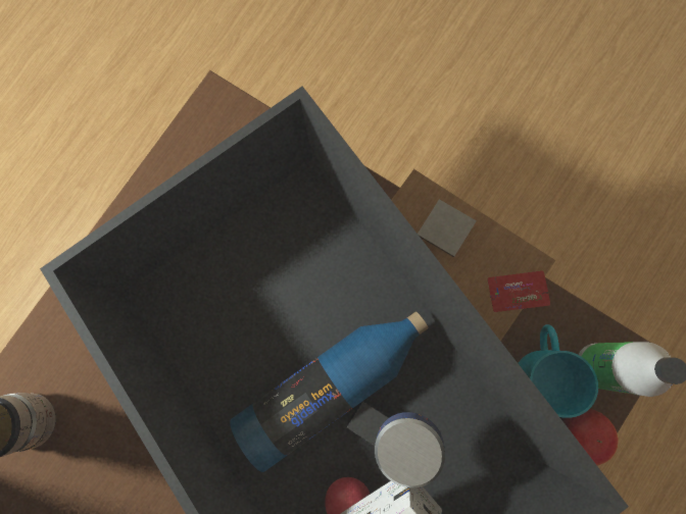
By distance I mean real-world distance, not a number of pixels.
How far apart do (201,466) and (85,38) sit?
1.611 metres

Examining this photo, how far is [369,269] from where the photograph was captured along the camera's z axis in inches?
33.39

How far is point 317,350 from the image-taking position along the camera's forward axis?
82.8cm

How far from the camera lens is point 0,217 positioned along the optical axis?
163.1cm

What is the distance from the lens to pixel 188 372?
0.825 m

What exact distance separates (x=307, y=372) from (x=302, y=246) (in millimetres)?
210

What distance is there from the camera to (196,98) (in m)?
0.908

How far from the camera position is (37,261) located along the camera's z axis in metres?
1.604

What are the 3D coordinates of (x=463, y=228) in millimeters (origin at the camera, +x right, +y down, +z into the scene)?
(188, -44, 849)

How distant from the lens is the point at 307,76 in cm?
169.1

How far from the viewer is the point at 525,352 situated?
826mm

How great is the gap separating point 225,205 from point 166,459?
0.378m

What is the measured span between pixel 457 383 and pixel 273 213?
15.44 inches

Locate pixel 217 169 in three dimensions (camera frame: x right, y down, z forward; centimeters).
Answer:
(-16.4, -11.5, 69.0)

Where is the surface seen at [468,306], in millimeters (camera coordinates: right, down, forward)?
(142, 57, 620)

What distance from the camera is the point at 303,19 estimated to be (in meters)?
1.725

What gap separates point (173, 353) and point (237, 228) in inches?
8.83

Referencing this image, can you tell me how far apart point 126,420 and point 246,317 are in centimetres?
24.9
